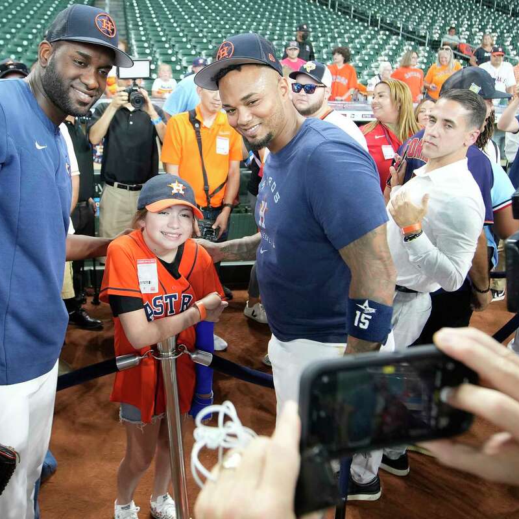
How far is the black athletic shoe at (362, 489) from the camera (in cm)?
280.7
